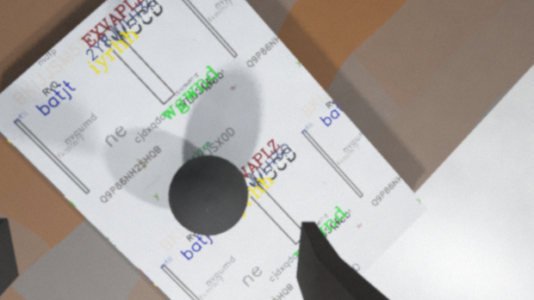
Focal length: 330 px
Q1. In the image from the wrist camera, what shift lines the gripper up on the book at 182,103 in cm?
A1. 0.0 cm right / 3.5 cm up

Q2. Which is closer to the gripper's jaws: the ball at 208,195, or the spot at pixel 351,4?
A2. the ball at 208,195

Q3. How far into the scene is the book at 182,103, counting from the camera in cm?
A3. approximately 18.2 cm

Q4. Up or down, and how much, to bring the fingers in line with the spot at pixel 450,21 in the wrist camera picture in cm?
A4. 8.1 cm up

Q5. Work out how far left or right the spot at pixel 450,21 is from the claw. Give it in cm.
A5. 17.1 cm right

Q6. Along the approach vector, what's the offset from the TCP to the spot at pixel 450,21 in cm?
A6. approximately 13.0 cm

